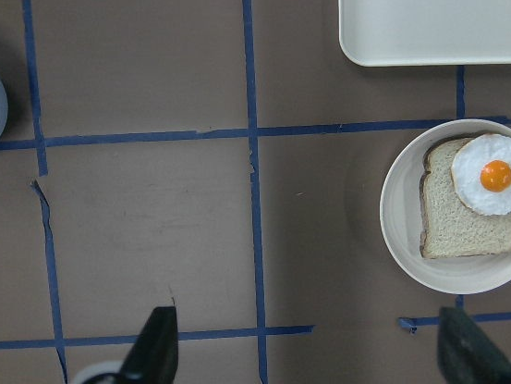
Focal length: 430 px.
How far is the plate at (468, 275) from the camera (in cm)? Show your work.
Actual size: about 19.9 cm
Edges: (466, 119), (466, 293)
Apparent size = 293 - 119 = 174 px
Distance from the camera = focal length * actual size / apparent size = 430 * 19.9 / 174 = 49.2 cm
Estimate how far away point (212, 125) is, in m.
0.489
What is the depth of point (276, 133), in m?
0.492
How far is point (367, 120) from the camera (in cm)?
49.3
